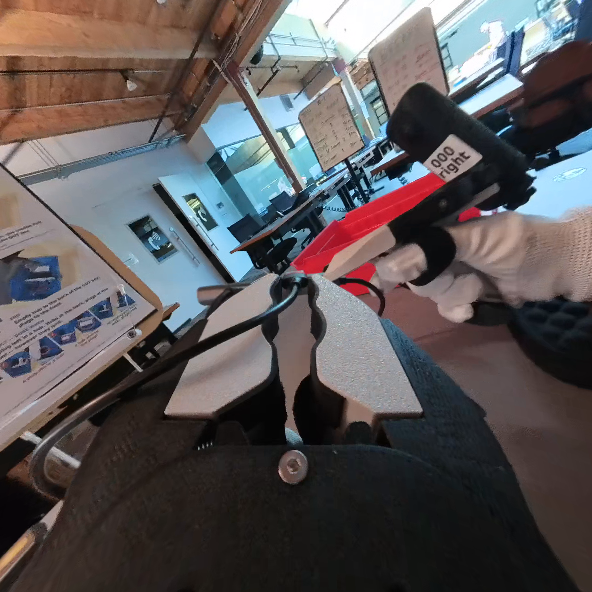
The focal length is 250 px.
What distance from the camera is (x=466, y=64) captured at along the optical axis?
3.617 m

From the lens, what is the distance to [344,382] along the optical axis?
70 millimetres

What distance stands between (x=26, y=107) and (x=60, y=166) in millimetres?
668

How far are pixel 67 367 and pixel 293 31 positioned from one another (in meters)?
7.063

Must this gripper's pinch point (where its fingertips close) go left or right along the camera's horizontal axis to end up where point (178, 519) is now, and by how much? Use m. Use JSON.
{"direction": "left", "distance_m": 0.020}

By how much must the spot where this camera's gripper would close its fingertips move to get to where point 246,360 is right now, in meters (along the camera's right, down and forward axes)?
(-0.015, 0.030, -0.066)

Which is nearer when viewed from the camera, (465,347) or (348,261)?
(348,261)

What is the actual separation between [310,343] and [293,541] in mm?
360

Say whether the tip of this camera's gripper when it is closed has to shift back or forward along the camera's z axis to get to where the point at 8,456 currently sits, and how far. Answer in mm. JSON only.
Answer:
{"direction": "forward", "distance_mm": 963}

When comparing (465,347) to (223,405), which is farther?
(465,347)

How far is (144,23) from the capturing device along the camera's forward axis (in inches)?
118.41

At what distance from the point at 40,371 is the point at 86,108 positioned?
16.409 feet

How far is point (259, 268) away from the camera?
10.508 ft

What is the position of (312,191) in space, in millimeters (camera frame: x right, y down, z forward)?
(220, -1363, 3245)

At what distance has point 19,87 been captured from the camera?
280.6 cm

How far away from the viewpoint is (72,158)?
3818mm

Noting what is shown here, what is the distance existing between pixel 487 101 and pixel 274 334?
185.6 centimetres

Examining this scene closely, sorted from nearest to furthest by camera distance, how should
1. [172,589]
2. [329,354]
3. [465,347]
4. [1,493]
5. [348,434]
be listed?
[172,589] → [348,434] → [329,354] → [465,347] → [1,493]

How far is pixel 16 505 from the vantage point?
1.315 metres

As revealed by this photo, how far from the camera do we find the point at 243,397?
67 mm

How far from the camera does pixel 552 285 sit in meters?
0.164

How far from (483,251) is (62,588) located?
0.714ft

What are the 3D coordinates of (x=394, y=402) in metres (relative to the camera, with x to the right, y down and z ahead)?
(0.026, 0.028, 0.065)

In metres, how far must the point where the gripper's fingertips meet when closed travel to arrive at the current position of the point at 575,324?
0.210

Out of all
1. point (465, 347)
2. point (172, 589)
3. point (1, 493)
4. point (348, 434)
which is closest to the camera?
point (172, 589)

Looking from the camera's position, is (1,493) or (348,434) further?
(1,493)

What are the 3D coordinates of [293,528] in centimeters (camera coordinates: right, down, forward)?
(0.0, 3.9, 4.2)
